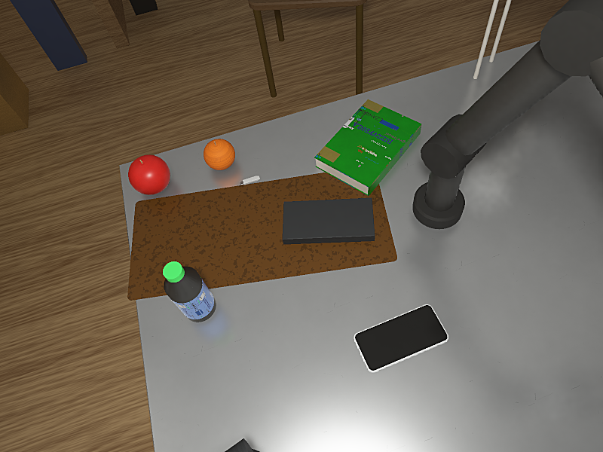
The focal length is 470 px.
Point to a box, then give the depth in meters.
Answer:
(328,221), 0.896 meters

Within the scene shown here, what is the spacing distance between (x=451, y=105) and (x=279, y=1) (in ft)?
3.137

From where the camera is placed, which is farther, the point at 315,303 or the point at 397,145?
the point at 397,145

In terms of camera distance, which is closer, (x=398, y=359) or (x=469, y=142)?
(x=469, y=142)

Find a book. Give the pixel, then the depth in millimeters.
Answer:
[368,146], 968 millimeters

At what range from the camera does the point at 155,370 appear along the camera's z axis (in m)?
0.803

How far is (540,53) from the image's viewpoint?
517mm

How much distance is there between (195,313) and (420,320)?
1.247 feet

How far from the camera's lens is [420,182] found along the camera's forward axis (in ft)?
3.107

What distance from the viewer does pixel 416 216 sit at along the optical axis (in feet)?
2.942

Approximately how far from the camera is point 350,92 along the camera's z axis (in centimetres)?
208.6

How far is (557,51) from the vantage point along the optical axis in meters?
0.483

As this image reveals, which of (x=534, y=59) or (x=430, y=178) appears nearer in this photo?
(x=534, y=59)

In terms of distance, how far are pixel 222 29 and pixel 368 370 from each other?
6.951ft

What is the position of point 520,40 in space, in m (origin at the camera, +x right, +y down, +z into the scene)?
(0.993, -0.842, 2.148)

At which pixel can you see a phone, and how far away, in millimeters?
(400, 338), 781 millimeters

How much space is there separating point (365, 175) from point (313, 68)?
1.406 meters

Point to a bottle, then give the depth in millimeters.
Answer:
[188,291], 749 millimeters

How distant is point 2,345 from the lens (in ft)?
5.339

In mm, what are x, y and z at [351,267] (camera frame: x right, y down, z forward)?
(92, 75, 865)

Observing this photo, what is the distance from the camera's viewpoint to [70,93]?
2.267 metres
